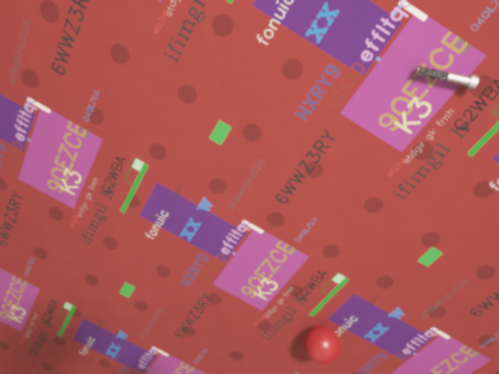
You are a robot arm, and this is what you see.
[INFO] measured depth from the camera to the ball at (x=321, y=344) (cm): 32.3
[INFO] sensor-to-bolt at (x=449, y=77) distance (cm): 23.5
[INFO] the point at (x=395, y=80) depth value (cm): 24.6
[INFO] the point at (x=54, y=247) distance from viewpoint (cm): 34.5
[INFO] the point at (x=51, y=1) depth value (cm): 25.0
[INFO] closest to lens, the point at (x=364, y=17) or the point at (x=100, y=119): point at (x=364, y=17)
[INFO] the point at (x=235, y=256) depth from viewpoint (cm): 32.3
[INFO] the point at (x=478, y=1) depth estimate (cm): 22.2
